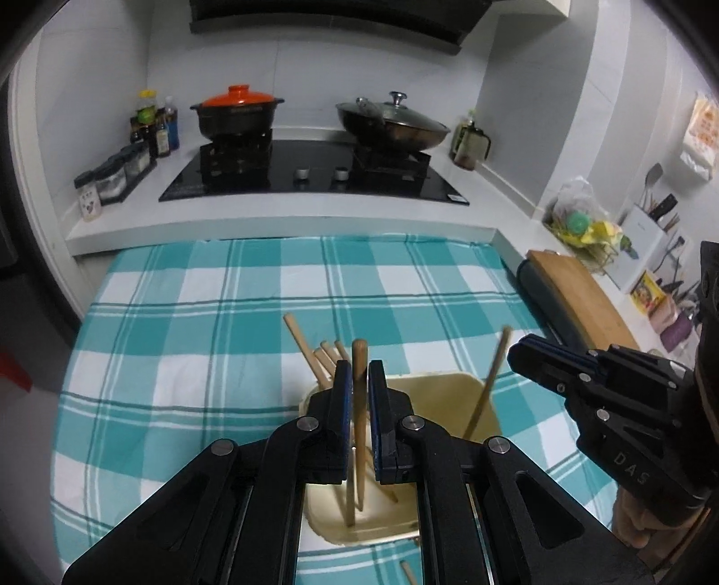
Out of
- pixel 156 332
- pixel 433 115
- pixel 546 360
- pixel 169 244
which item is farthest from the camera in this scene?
pixel 433 115

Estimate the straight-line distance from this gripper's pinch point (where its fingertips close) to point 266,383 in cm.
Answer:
22.7

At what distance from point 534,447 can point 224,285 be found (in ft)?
1.746

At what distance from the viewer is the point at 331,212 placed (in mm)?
508

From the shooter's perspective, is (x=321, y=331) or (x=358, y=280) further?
(x=358, y=280)

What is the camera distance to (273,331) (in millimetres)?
369

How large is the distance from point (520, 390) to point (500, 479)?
15.26 inches

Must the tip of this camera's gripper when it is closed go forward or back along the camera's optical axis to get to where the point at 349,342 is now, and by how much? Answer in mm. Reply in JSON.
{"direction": "forward", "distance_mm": 246}

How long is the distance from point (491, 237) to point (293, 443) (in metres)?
0.670

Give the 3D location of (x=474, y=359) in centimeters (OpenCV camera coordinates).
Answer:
(17.8, 9.4, 38.8)

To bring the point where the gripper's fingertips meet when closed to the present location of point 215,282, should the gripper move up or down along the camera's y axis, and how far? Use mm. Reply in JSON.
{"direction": "up", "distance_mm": 60}

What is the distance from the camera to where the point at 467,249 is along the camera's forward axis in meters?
0.592

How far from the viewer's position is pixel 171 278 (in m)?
0.398

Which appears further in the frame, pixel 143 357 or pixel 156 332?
pixel 156 332

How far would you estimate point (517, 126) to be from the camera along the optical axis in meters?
0.681

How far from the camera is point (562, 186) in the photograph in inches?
24.46

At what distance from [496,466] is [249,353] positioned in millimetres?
337

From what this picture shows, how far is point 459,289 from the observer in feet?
1.626

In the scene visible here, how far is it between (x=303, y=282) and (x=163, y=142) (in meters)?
0.741

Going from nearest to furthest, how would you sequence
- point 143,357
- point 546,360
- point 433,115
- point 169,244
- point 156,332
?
point 546,360 < point 143,357 < point 156,332 < point 169,244 < point 433,115

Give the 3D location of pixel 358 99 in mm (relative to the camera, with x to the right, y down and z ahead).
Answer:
(3, -326, 372)

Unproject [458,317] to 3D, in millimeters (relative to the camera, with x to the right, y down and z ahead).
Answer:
(170, 34, 444)

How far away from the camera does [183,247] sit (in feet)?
1.465

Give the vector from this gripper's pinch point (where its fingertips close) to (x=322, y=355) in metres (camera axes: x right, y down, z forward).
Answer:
(-0.025, 0.007, 0.066)

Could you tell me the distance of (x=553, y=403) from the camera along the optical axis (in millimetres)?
344

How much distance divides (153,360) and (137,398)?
2.36 inches

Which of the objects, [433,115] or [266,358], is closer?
[266,358]
